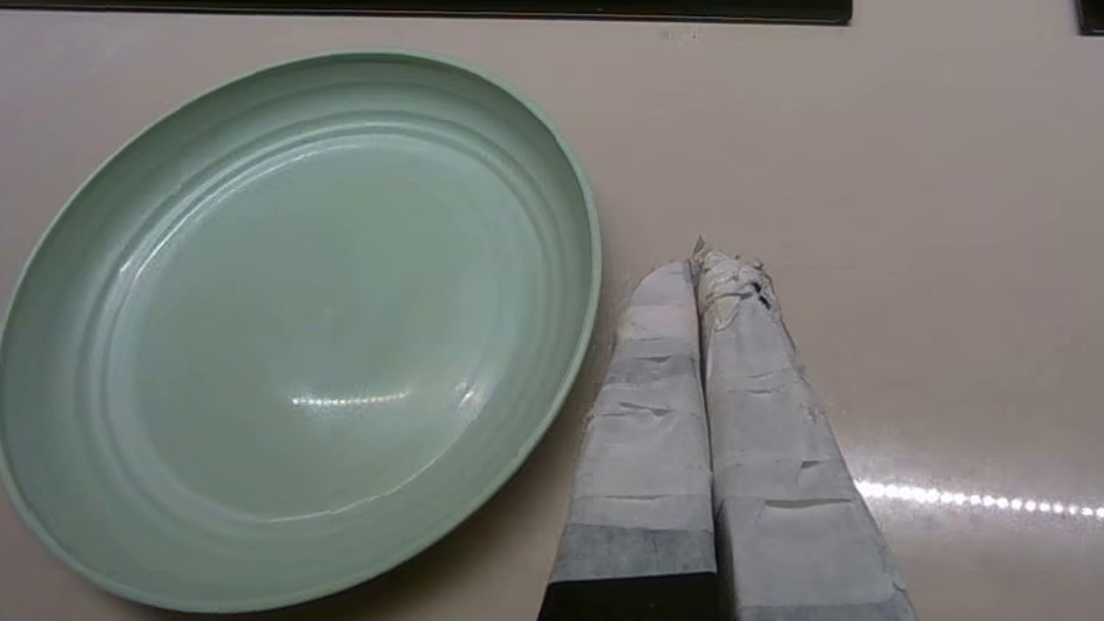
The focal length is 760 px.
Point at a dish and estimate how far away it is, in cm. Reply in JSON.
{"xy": [291, 330], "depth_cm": 25.9}
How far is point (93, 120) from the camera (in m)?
0.309
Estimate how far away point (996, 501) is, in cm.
21.5
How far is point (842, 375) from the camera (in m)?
0.235
